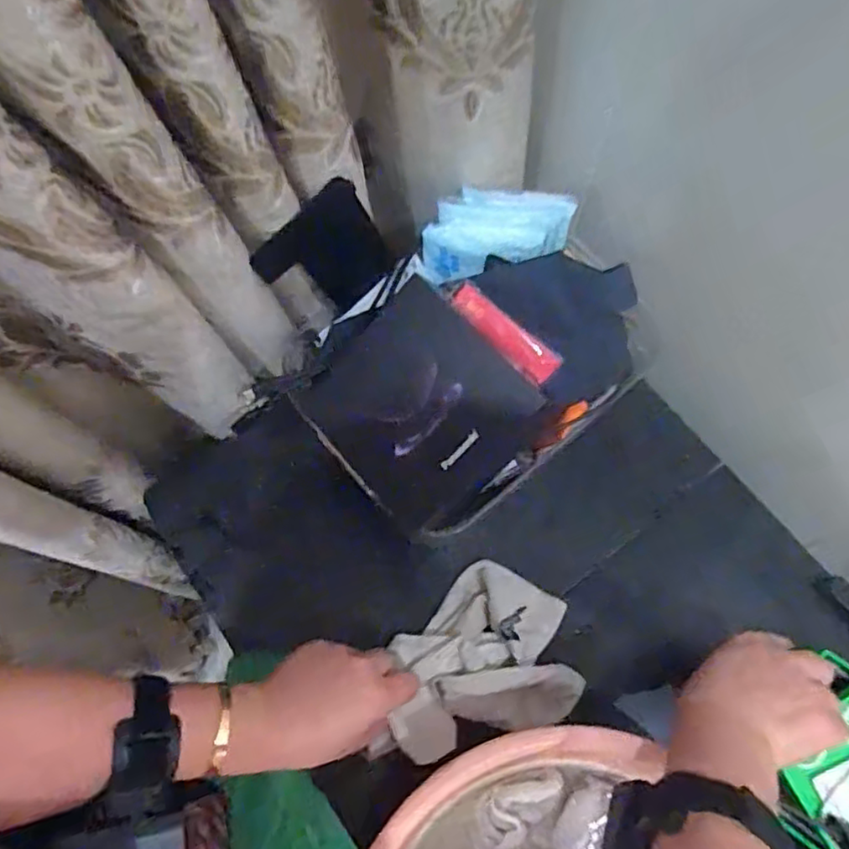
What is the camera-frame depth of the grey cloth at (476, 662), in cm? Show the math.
Edges: (367, 754), (565, 603)
Actual size parallel to the image plane: about 19.1 cm
Size in the image = sqrt((565 - 367)^2 + (754 - 603)^2) = 249 px
Focal length: about 640 px
Depth = focal length * actual size / size in the image = 640 * 19.1 / 249 = 49.1 cm
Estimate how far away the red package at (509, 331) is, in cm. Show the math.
Edges: (452, 291), (552, 375)
Actual size parallel to the image plane: about 9.9 cm
Size in the image = sqrt((552 - 452)^2 + (375 - 291)^2) = 131 px
Depth = focal length * actual size / size in the image = 640 * 9.9 / 131 = 48.4 cm
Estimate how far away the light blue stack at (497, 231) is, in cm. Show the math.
Edges: (420, 249), (577, 202)
Actual size parallel to the image plane: about 12.6 cm
Size in the image = sqrt((577 - 420)^2 + (249 - 202)^2) = 164 px
Depth = focal length * actual size / size in the image = 640 * 12.6 / 164 = 49.2 cm
